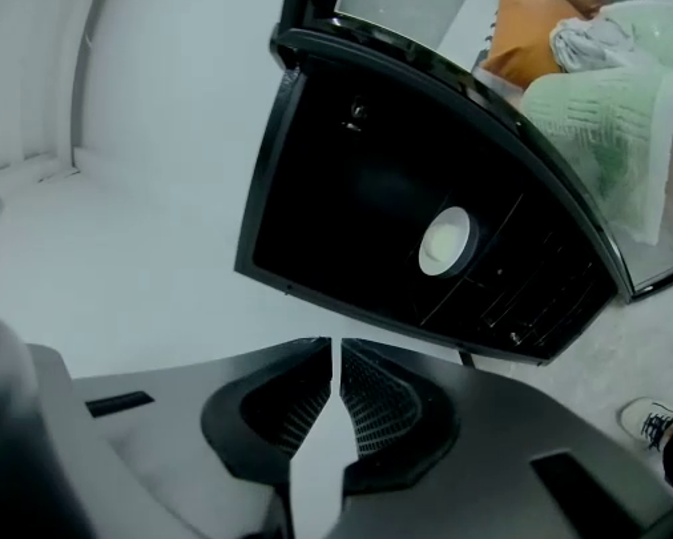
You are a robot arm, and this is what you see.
Q1. Estimate, in the real 3D scene, the distance from point <180, 383> to point <182, 377>. Report lengths in m. Tell me briefly.
A1. 0.005 m or so.

Q2. Point <182, 377> is how far from the camera (m)? Answer in a sentence.
A2. The depth is 0.061 m.

Q3. Please identify which of point <224, 410> and point <217, 365> is nearest the camera. Answer in a sentence.
A3. I'd say point <224, 410>.

Q4. Estimate how far point <250, 370> lies from point <224, 410> in the physical scene. Report lengths in m. Tell me briefly.
A4. Around 0.024 m, point to point.

Q5. Range to point <180, 383> (m)? Answer in a sentence.
A5. I'd say 0.057 m.

Q6. What's the depth of point <250, 370> in this frame (m)? Answer in a sentence.
A6. That's 0.074 m.

Q7. Depth estimate for point <470, 394>, please. Report lengths in m. Tell me briefly.
A7. Around 0.057 m.

